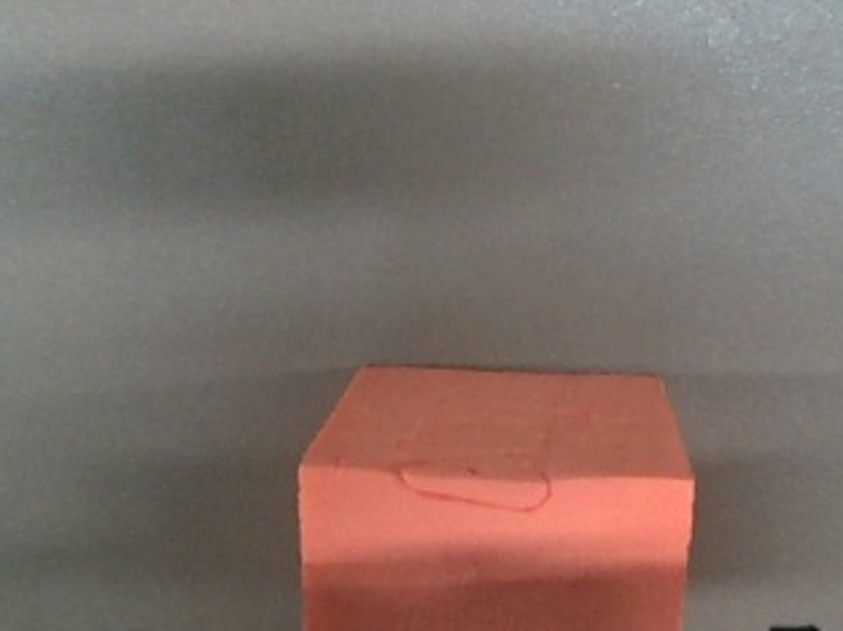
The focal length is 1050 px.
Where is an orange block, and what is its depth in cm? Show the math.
Position in the image: (491, 519)
Opposite edges: (306, 584), (683, 598)
Size in pixels = √((683 - 306)² + (598 - 584)²) = 377 px
Physical size ≈ 6.1 cm
Distance = focal length × physical size / size in pixels = 1050 × 6.1 / 377 = 17.0 cm
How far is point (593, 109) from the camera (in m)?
0.211
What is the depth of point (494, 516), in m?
0.169
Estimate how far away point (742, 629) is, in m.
0.230
